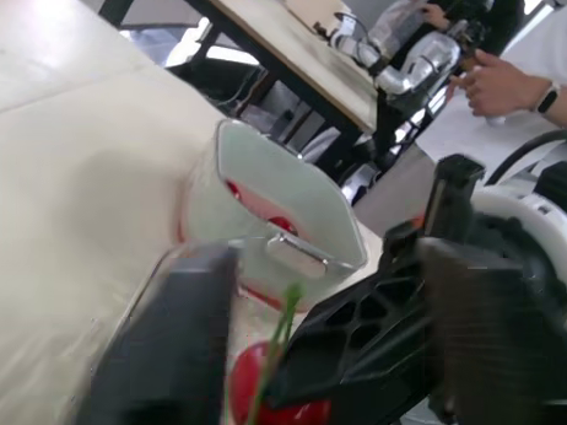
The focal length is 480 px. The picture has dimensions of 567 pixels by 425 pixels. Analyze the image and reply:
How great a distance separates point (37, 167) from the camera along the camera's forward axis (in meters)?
0.345

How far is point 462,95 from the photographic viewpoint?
1.002m

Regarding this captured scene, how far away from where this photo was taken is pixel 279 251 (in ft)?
1.206

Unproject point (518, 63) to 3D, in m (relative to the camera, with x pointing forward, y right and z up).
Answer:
(0.993, 0.487, 0.309)

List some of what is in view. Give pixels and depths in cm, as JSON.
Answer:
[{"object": "colander", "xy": [258, 195], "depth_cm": 49.3}]

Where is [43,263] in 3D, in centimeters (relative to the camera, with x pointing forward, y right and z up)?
(28.5, -14.2, -3.0)

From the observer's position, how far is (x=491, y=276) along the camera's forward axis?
0.075 m

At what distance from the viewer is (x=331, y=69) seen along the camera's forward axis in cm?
148.6

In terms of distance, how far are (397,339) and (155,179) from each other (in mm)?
352

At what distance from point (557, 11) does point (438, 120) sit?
0.315 metres

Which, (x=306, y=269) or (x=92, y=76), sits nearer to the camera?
(x=306, y=269)

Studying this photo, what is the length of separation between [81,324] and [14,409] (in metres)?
0.060

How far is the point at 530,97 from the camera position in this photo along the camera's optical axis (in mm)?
861

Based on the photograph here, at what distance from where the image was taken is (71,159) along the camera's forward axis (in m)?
0.378

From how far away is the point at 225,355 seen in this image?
0.221ft

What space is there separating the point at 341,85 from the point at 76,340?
1.241 metres

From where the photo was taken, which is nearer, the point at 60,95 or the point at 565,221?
the point at 565,221

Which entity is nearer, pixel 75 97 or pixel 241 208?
pixel 241 208
